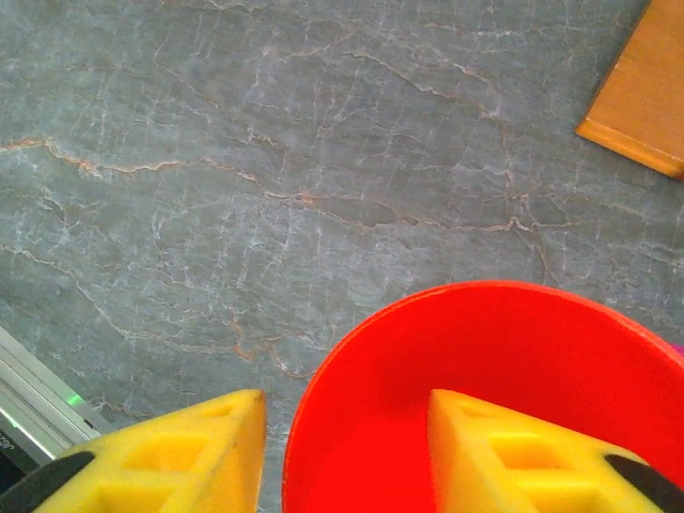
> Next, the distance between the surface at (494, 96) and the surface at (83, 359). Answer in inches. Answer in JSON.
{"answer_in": 12.1}
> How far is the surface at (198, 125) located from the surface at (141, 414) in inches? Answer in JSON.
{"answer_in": 7.4}
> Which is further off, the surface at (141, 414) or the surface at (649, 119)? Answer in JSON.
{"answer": "surface at (141, 414)"}
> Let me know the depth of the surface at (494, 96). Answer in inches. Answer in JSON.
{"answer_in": 9.9}
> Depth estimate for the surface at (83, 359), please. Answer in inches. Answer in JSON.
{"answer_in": 10.6}
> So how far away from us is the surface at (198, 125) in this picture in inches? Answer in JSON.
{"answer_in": 11.0}
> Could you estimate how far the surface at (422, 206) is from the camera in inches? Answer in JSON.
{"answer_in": 9.8}
